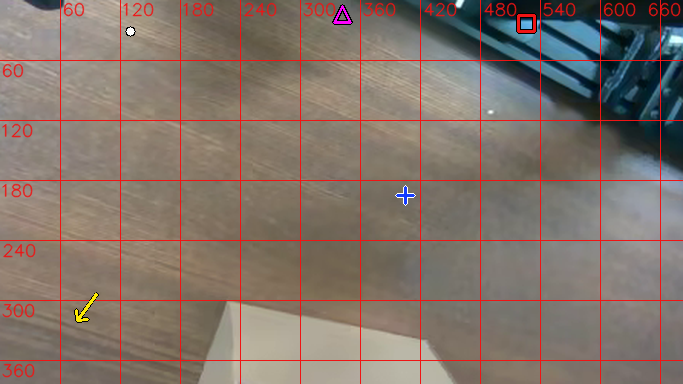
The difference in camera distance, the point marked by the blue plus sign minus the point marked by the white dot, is 0.099 metres.
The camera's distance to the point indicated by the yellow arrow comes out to 0.376 metres.
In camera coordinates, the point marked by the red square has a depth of 0.373 metres.
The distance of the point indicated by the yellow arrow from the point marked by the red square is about 0.410 metres.
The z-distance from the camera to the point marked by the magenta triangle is 0.357 metres.
